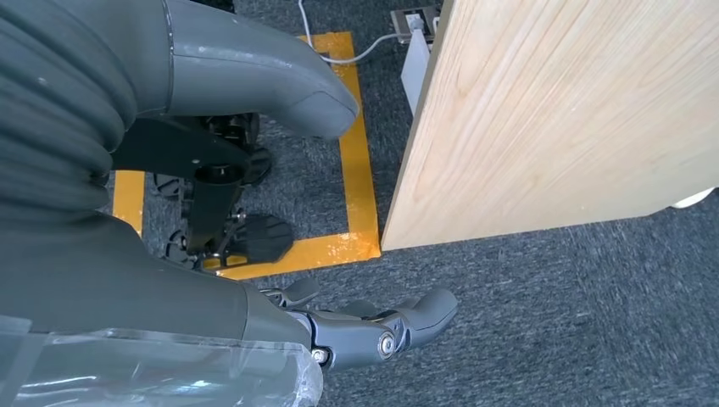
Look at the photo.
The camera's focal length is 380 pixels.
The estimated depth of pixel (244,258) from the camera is 72 centimetres.
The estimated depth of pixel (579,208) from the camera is 67 centimetres.
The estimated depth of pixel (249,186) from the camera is 78 centimetres.
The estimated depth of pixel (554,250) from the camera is 76 centimetres.
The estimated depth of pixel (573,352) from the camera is 70 centimetres.
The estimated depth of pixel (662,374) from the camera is 69 centimetres.
